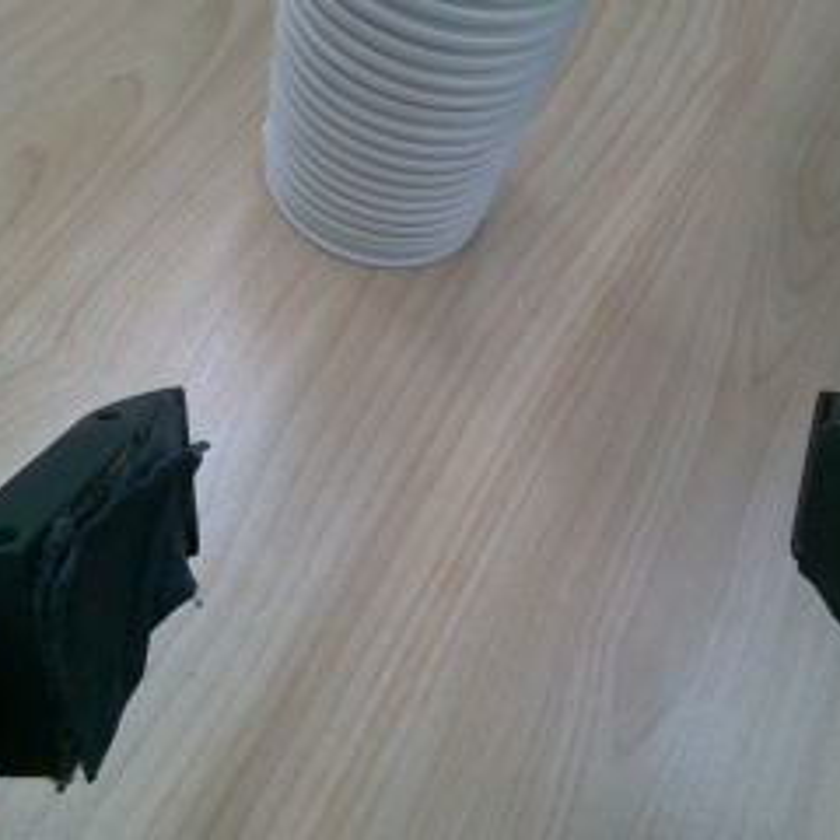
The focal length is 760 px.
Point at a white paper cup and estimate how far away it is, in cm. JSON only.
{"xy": [407, 78], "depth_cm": 17.0}
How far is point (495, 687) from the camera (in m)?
0.188
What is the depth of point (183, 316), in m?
0.210
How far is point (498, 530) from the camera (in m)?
0.206
